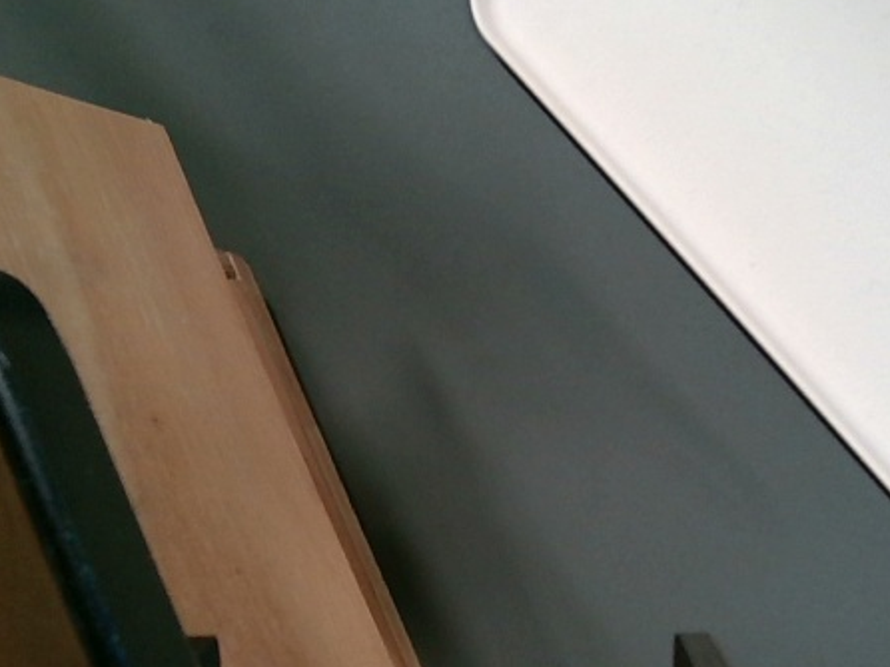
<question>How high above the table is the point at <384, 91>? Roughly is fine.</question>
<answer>It's 0 centimeters up.</answer>
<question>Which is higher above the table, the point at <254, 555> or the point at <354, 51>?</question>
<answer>The point at <254, 555> is higher.</answer>
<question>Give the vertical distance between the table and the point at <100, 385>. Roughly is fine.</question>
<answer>It's 22 centimeters up.</answer>
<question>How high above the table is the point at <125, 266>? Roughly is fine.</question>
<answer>It's 20 centimeters up.</answer>
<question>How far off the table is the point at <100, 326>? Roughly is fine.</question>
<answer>It's 22 centimeters up.</answer>
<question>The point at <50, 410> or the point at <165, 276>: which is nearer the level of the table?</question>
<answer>The point at <165, 276> is lower.</answer>
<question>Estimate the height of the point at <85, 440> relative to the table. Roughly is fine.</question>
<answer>It's 27 centimeters up.</answer>
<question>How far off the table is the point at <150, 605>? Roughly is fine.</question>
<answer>It's 27 centimeters up.</answer>
